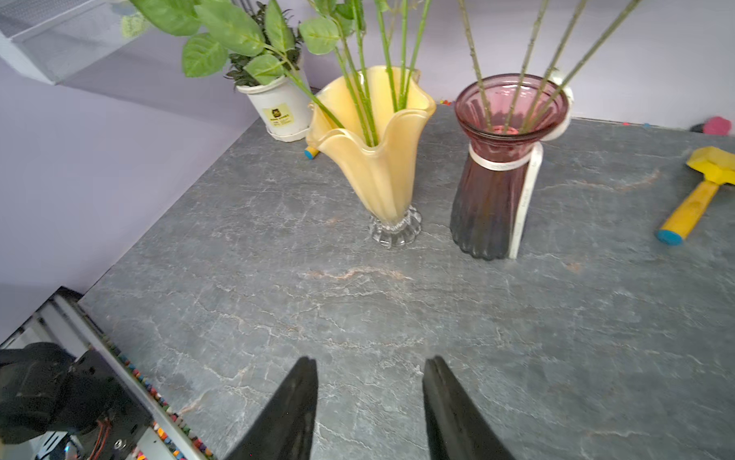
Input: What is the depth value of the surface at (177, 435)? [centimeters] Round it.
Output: 37 cm
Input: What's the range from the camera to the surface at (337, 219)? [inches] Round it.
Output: 20 in
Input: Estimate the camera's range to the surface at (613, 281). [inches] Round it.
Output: 14 in
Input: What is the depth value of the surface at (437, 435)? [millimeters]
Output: 83 mm
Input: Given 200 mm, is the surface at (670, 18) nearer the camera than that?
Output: no
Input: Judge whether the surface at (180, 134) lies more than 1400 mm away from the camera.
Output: no
